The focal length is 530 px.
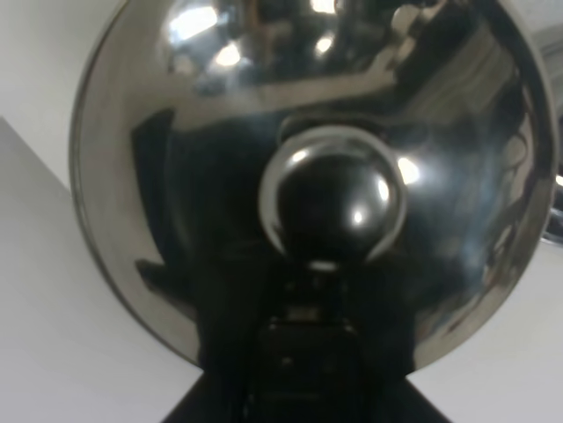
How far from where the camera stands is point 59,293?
37.3 centimetres

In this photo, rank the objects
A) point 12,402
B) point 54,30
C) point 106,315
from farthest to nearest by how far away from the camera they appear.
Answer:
point 106,315
point 12,402
point 54,30

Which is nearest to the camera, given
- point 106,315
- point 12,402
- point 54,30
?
point 54,30

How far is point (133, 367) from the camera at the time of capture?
0.410m

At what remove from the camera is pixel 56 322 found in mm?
368

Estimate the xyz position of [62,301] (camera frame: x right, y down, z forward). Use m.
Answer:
(-0.155, 0.060, 0.373)

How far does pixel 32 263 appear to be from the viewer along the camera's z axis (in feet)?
1.186

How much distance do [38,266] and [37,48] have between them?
0.155m

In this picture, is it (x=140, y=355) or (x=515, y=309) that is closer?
(x=515, y=309)

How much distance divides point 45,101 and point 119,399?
22.0 cm

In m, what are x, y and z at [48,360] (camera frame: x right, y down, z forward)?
(-0.158, 0.097, 0.358)

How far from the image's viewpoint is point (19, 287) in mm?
352

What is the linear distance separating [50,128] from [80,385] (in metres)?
0.178

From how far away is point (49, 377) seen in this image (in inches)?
14.04

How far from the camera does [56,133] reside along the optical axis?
0.320 m

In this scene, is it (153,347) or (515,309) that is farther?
(153,347)

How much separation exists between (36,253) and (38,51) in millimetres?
147

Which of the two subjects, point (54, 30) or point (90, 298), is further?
point (90, 298)

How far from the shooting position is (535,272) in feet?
0.857

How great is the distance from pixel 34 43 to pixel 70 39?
0.084 feet

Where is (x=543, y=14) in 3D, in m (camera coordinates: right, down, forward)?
(0.089, -0.069, 0.185)

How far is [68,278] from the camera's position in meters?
0.380
